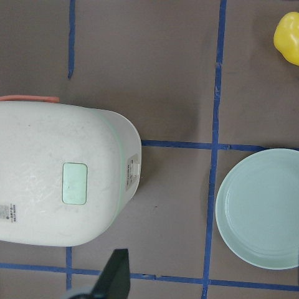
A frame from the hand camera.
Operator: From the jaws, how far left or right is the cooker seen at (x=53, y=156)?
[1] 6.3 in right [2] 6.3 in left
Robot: 2
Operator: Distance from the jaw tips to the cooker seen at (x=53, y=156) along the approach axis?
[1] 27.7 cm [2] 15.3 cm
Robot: 2
